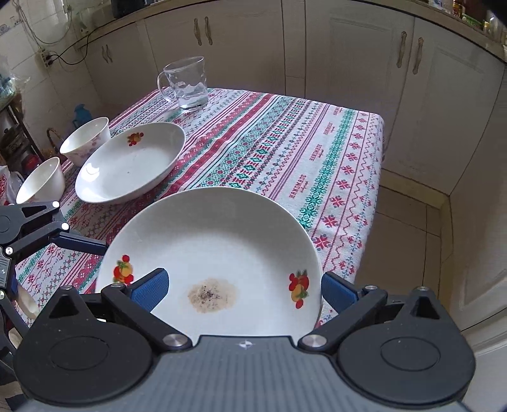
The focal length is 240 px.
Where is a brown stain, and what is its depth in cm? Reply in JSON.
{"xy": [214, 295], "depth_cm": 17.4}
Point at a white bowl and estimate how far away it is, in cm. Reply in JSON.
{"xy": [138, 157], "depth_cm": 34.8}
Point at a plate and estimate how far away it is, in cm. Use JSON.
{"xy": [241, 265], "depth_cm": 18.6}
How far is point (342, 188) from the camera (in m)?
0.258
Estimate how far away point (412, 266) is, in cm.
73.5
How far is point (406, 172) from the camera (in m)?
0.853
